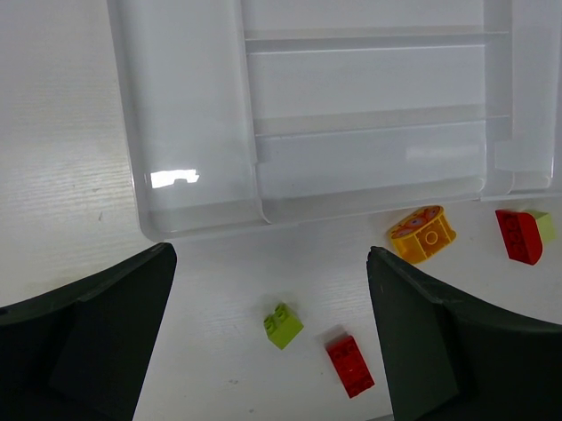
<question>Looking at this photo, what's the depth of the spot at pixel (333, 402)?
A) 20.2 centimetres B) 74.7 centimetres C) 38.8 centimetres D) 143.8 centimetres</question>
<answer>C)</answer>
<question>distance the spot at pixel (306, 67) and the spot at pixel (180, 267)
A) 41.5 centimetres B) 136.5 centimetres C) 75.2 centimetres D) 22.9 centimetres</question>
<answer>D)</answer>
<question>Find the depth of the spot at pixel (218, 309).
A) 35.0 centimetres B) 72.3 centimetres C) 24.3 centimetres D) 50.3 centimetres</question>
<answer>A)</answer>
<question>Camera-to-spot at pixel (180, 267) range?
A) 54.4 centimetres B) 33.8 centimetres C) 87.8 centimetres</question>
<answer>B)</answer>
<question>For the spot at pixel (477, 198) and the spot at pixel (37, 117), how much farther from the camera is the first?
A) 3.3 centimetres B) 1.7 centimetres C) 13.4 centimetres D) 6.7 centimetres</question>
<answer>D)</answer>
